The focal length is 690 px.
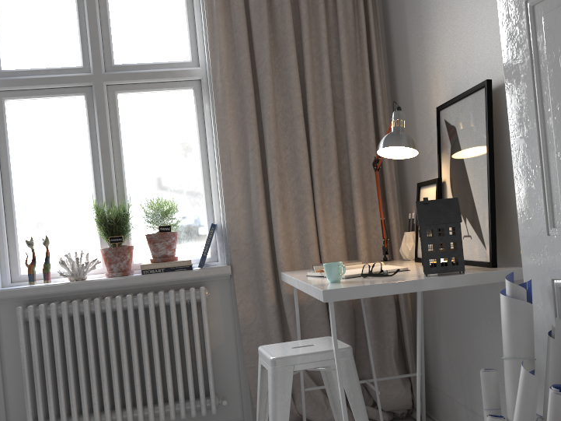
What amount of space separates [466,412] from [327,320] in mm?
777

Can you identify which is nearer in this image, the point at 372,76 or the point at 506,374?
the point at 506,374

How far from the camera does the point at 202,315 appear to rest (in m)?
3.22

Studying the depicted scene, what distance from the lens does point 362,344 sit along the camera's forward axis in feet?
10.9

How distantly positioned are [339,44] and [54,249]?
5.60 feet

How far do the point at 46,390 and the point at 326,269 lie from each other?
1706 mm

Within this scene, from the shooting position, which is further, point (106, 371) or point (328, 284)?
point (106, 371)

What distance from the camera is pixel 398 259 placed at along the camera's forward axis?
3267 mm

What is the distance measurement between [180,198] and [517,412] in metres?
2.30

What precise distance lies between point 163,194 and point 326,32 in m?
1.13

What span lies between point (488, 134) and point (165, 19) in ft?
6.33

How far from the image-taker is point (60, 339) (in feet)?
10.5

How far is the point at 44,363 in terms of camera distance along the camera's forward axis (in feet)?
10.3

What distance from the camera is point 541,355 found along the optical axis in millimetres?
1791

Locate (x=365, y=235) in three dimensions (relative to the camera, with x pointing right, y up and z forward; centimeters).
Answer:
(40, -12, 325)

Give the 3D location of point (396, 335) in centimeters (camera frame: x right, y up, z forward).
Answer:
(55, -60, 324)

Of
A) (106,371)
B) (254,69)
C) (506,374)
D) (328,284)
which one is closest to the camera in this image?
(506,374)

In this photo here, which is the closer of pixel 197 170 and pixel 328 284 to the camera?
pixel 328 284

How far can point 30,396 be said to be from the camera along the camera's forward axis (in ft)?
10.3

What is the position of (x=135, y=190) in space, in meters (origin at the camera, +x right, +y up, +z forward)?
(-0.71, 0.10, 3.46)

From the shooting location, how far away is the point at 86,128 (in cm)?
344

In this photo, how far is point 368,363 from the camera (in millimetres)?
3290

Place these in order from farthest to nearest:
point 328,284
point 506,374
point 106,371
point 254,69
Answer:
point 254,69 → point 106,371 → point 328,284 → point 506,374
